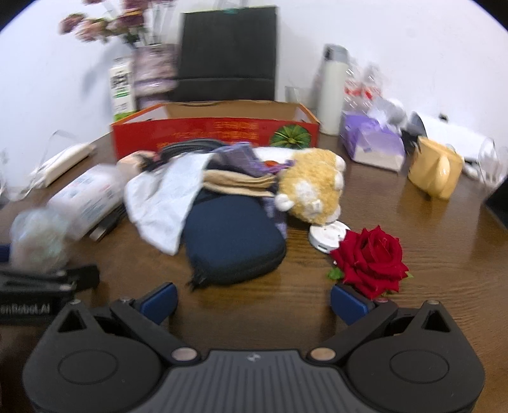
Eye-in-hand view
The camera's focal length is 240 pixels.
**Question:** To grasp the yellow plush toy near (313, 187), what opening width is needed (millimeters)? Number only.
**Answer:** 55

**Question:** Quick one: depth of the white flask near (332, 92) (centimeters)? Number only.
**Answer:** 46.7

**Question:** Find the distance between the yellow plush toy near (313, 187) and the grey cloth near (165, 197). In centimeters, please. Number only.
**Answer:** 12.5

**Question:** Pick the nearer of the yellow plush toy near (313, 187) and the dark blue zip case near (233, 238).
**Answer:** dark blue zip case

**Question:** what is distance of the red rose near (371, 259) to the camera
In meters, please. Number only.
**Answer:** 0.144

